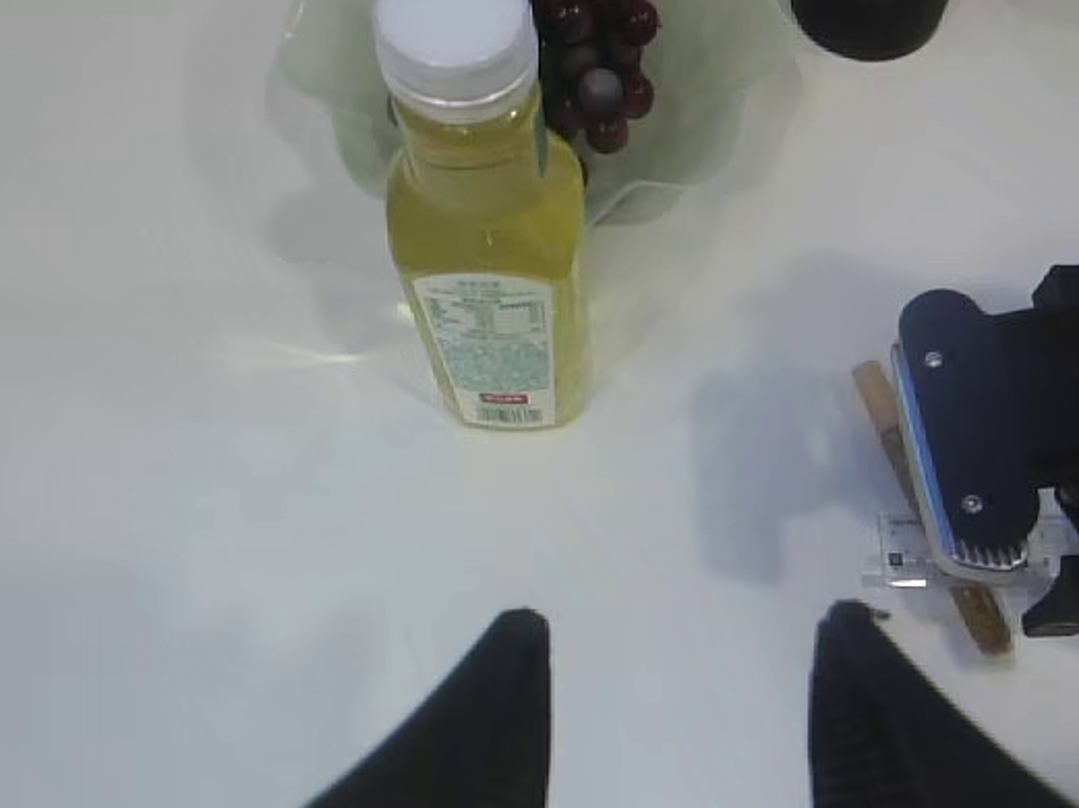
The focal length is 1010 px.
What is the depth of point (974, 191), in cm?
49.0
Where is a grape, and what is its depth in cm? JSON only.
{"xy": [609, 133], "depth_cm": 43.6}
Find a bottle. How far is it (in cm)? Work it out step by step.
Pixel: (485, 189)
Endpoints: (387, 198), (580, 186)
Size in pixels = √((580 - 387)² + (198 - 186)²) = 193 px
Actual size ≈ 5.8 cm
Depth = focal length × actual size / size in pixels = 1010 × 5.8 / 193 = 30.4 cm
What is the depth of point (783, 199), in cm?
48.3
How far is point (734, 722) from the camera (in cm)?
38.3
